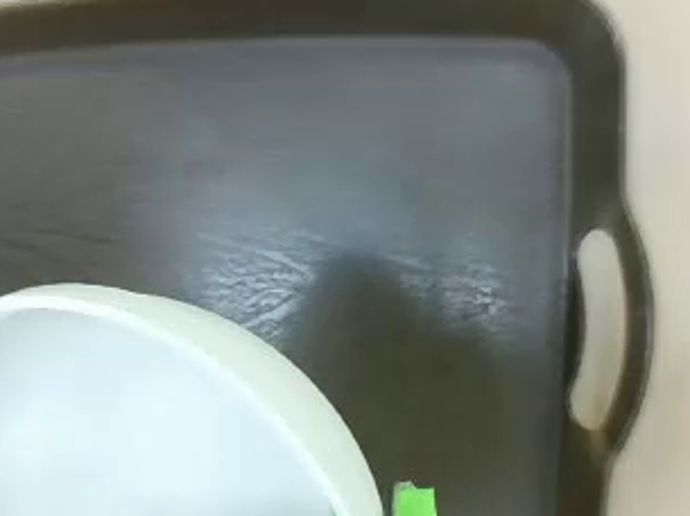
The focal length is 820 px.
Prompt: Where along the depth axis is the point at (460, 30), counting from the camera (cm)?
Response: 34.9 cm

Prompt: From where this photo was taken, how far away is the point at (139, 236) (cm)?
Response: 37.2 cm

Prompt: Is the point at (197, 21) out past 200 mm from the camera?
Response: Yep

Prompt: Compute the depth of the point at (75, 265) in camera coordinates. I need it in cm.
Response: 37.7 cm

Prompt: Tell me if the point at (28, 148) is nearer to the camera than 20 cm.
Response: Nope

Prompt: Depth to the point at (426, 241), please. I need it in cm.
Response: 35.6 cm

